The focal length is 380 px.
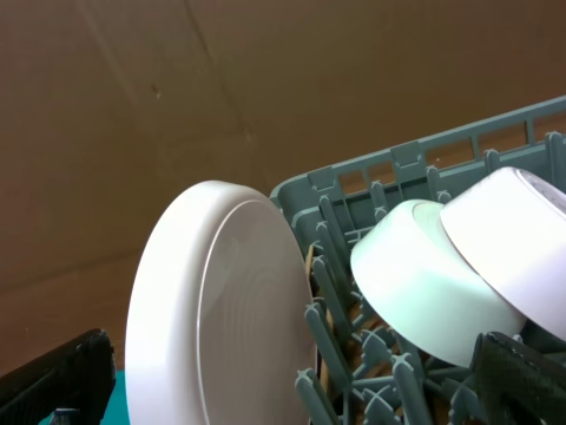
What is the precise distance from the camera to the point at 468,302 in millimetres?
200

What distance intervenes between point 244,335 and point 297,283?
0.09m

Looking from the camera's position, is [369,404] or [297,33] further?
[297,33]

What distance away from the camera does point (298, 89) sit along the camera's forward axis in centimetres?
56.3

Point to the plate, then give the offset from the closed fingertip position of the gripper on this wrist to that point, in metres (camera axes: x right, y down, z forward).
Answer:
[216,319], offset (-0.031, 0.012, 0.071)

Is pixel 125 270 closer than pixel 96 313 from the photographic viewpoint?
No

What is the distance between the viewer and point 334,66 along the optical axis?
543 millimetres

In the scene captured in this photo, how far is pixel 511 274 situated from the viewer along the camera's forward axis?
0.19 meters

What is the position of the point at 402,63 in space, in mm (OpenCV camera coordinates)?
(169, -210, 531)

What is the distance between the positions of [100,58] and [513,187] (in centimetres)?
58.0

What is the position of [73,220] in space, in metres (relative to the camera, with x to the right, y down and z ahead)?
(-0.384, 0.014, 0.710)

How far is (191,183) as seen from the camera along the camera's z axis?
0.65 metres

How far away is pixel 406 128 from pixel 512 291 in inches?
16.61

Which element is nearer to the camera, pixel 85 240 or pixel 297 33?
pixel 297 33

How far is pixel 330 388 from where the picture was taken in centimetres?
26.9

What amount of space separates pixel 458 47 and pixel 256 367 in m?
0.51

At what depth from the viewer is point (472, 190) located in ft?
0.79

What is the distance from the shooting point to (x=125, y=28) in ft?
1.80
